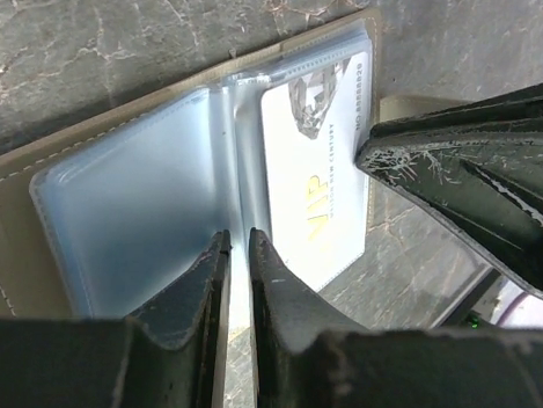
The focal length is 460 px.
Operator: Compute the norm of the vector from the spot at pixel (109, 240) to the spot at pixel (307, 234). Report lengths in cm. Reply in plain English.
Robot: The real-world distance between the spot at pixel (109, 240) and the spot at pixel (307, 234) is approximately 8.0 centimeters.
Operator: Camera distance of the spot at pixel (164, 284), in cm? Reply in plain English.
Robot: The spot at pixel (164, 284) lies at roughly 13.4 centimeters from the camera.
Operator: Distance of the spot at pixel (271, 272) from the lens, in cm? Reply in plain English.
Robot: The distance between the camera and the spot at pixel (271, 272) comes out to 10.7 centimeters.
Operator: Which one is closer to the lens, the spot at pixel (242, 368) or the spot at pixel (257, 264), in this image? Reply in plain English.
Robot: Of the spot at pixel (242, 368) and the spot at pixel (257, 264), the shallower in depth is the spot at pixel (257, 264).
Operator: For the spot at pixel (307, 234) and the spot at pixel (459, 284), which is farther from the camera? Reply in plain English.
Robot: Out of the spot at pixel (307, 234) and the spot at pixel (459, 284), the one further from the camera is the spot at pixel (459, 284).
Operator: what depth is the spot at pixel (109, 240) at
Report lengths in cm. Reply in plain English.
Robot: The range from the camera to the spot at pixel (109, 240) is 11.4 centimeters.
